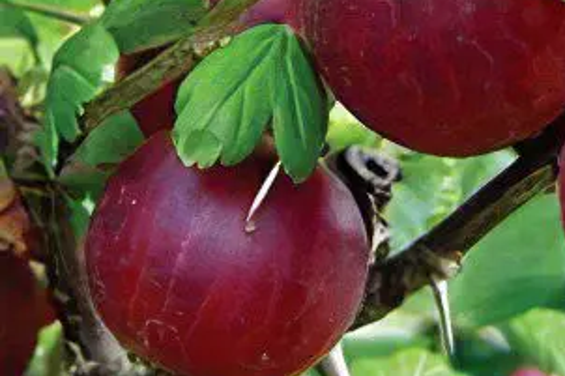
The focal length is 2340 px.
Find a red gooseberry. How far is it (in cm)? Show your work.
Pixel: (225, 268)
Endpoints: (86, 238), (360, 294)
Apparent size = sqrt((360 - 86)^2 + (294 - 238)^2) = 280 px
Real size ≈ 2.1 cm
Depth = focal length * real size / apparent size = 2340 * 2.1 / 280 = 17.6 cm
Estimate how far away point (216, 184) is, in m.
0.178
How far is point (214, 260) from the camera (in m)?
0.176
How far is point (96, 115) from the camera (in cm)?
19.0
